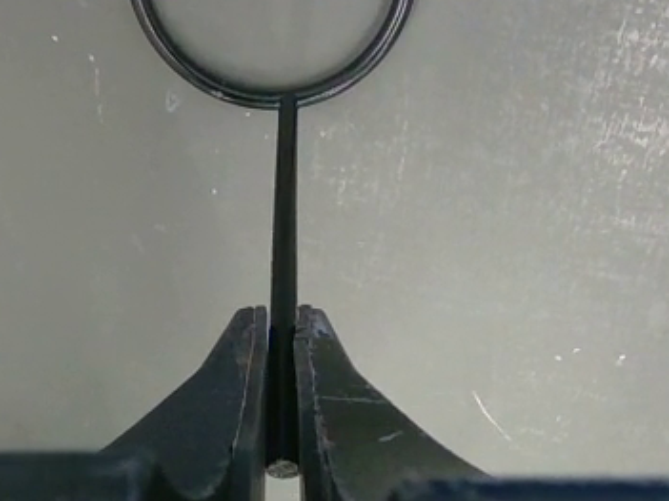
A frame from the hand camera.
> Estimate the camera's range to point (50, 39). Answer in millimetres.
The camera is 216 mm from point (50, 39).
> hey which is further back, point (201, 500) or point (511, 400)
I think point (511, 400).
> Distance of point (511, 381) from the lens (millimetres)?
Roughly 272 mm from the viewpoint.
